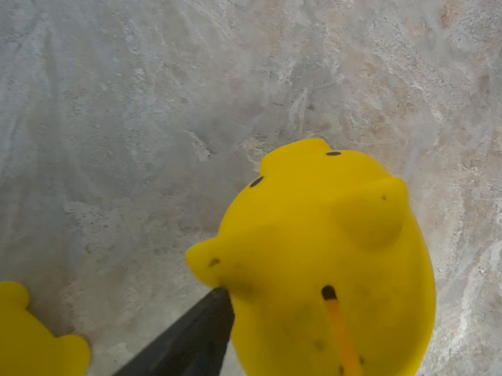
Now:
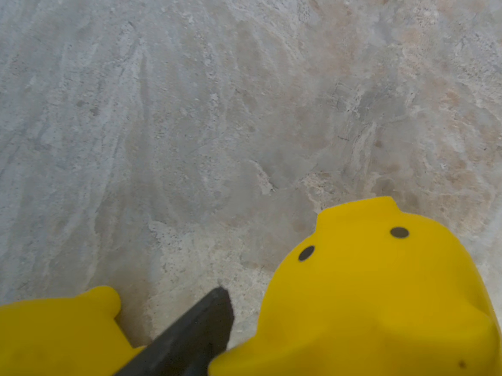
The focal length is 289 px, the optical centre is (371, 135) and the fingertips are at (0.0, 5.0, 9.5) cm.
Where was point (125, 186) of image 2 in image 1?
[29, 169]
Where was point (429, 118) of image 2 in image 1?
[353, 84]
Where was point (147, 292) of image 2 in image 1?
[65, 279]
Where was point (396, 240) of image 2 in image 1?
[331, 157]
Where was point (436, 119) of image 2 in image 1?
[358, 84]
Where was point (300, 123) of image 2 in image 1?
[234, 92]
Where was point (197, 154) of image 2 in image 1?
[122, 128]
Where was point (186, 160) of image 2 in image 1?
[110, 136]
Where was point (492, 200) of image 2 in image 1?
[406, 145]
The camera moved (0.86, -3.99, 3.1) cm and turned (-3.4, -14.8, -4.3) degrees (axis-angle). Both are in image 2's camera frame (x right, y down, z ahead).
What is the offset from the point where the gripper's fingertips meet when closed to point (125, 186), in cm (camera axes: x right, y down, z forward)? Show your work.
In image 1: (29, 169)
Lens distortion: small
Corrected for the turn = (29, 169) rotated by (3.4, 14.8, 4.3) degrees = (169, 129)
Disparity in y = 129 - 186 = -57 px
Pixels from centre = 129 - 135 = -6 px
Depth = (focal length × move down - pixels from centre × move ahead) / disparity = (289 × (-3.99) - (-6) × 3.1) / (-57) = (-1153.11 - (-18.6)) / (-57) = -1134.51 / (-57) = 19.9 cm
Right of the camera ≈ -17.0 cm
Down from the camera ≈ 3.3 cm
From the fingertips = (right, down, depth) - fingertips = (-17.0, 3.3, 19.9) - (0.0, 5.0, 9.5) = (-17.0, -1.7, 10.4) cm
Between the fingers? no
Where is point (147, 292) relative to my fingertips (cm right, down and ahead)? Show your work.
In image 1: (65, 279)
Lens distortion: small
Corrected for the turn = (65, 279) rotated by (3.4, 14.8, 4.3) degrees = (189, 217)
Disparity in y = 217 - 292 = -75 px
Pixels from centre = 217 - 135 = 82 px
Depth = (focal length × move down - pixels from centre × move ahead) / disparity = (289 × (-3.99) - 82 × 3.1) / (-75) = (-1153.11 - 254.2) / (-75) = -1407.31 / (-75) = 18.8 cm
Right of the camera ≈ -14.6 cm
Down from the camera ≈ 9.7 cm
From the fingertips = (right, down, depth) - fingertips = (-14.6, 9.7, 18.8) - (0.0, 5.0, 9.5) = (-14.6, 4.7, 9.3) cm
Between the fingers? no
